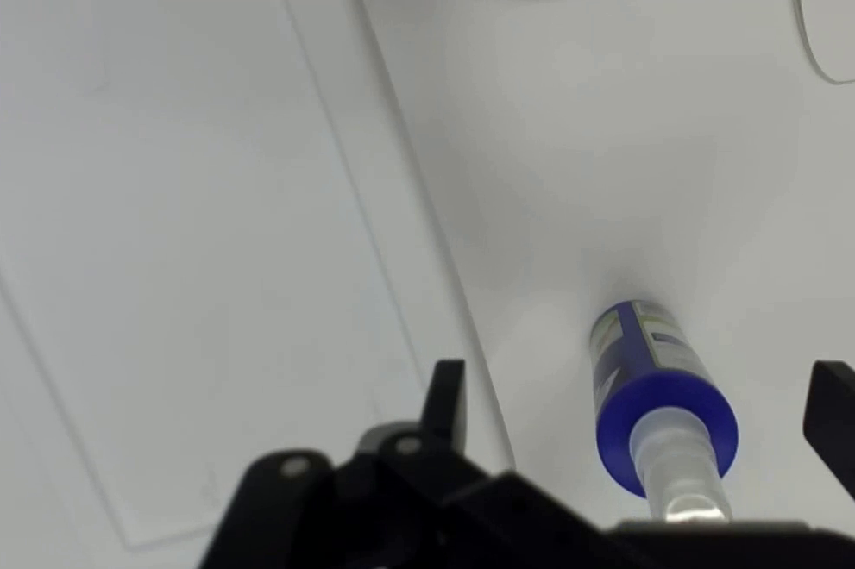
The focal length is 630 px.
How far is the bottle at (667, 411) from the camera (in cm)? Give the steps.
Actual span ~ 4.8 cm
Opposite edges: (596, 417), (729, 407)
Span in the image = sqrt((729 - 596)**2 + (417 - 407)**2) = 133 px
Distance from the camera = focal length * actual span / span in the image = 630 * 4.8 / 133 = 22.7 cm
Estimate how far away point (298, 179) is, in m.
0.246
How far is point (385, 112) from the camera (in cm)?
23.8
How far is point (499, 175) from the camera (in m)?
0.350
